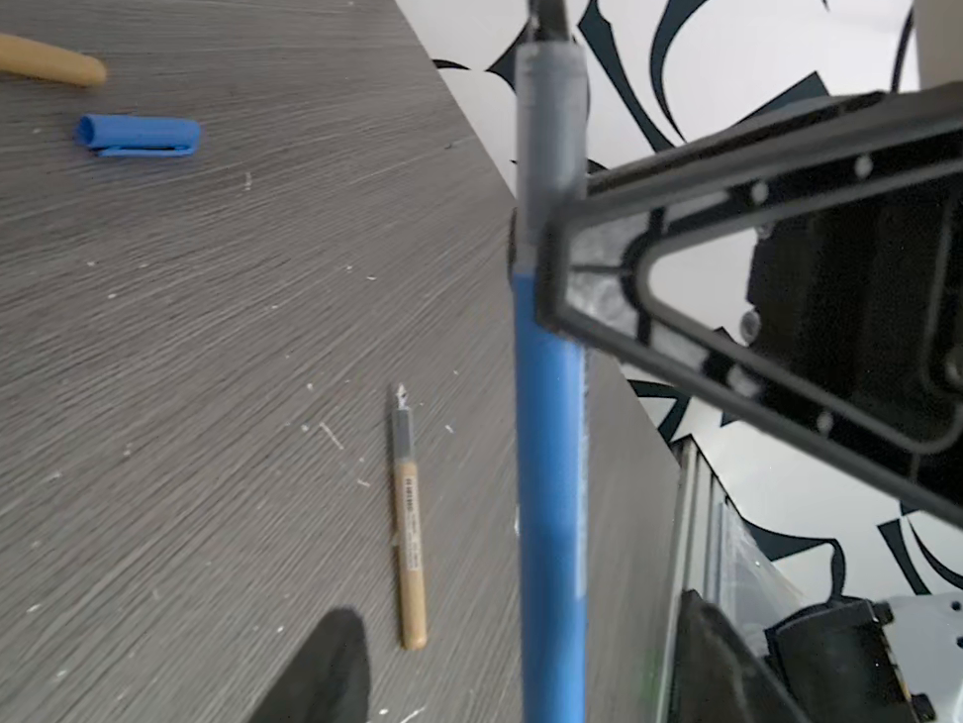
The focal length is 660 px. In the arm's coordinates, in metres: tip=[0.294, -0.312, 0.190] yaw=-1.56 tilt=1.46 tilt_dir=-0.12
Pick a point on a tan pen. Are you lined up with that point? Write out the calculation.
Tan pen: pixel (408, 522)
Where the gripper would land, going straight down: below the picture
Gap right in the picture ≈ 0.114 m
Gap up in the picture ≈ 0.148 m
Picture right, in the arm's axes = (cos(yaw), sin(yaw)) = (cos(-1.56), sin(-1.56)) = (0.011, -1.000)
Picture up, in the arm's axes = (-sin(yaw), cos(yaw)) = (1.000, 0.011)
Move = gap right * picture right + gap up * picture up = 0.114 * (0.011, -1.000) + 0.148 * (1.000, 0.011) = (0.149, -0.112) m
Goal = tip + move = (0.294, -0.312) + (0.149, -0.112) = (0.443, -0.424) m
Distance to move = sqrt(0.149^2 + (-0.112)^2) = 0.186 m
Lined up (within 0.02 m)? 0.186 >= 0.02, so no
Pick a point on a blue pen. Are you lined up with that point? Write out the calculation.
Blue pen: pixel (550, 522)
Where the gripper would land, going straight down: below the picture
Gap right in the picture ≈ 0.003 m
Gap up in the picture ≈ 0.018 m
Picture right, in the arm's axes = (cos(yaw), sin(yaw)) = (cos(-1.56), sin(-1.56)) = (0.011, -1.000)
Picture up, in the arm's axes = (-sin(yaw), cos(yaw)) = (1.000, 0.011)
Move = gap right * picture right + gap up * picture up = 0.003 * (0.011, -1.000) + 0.018 * (1.000, 0.011) = (0.018, -0.003) m
Goal = tip + move = (0.294, -0.312) + (0.018, -0.003) = (0.312, -0.315) m
Distance to move = sqrt(0.018^2 + (-0.003)^2) = 0.018 m
Lined up (within 0.02 m)? 0.018 < 0.02, so yes
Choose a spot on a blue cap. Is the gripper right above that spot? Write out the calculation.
Blue cap: pixel (138, 136)
Where the gripper would land, going straight down: below the picture
Gap right in the picture ≈ -0.080 m
Gap up in the picture ≈ 0.230 m
Picture right, in the arm's axes = (cos(yaw), sin(yaw)) = (cos(-1.56), sin(-1.56)) = (0.011, -1.000)
Picture up, in the arm's axes = (-sin(yaw), cos(yaw)) = (1.000, 0.011)
Move = gap right * picture right + gap up * picture up = -0.080 * (0.011, -1.000) + 0.230 * (1.000, 0.011) = (0.229, 0.083) m
Goal = tip + move = (0.294, -0.312) + (0.229, 0.083) = (0.523, -0.229) m
Distance to move = sqrt(0.229^2 + 0.083^2) = 0.244 m
Lined up (within 0.02 m)? 0.244 >= 0.02, so no
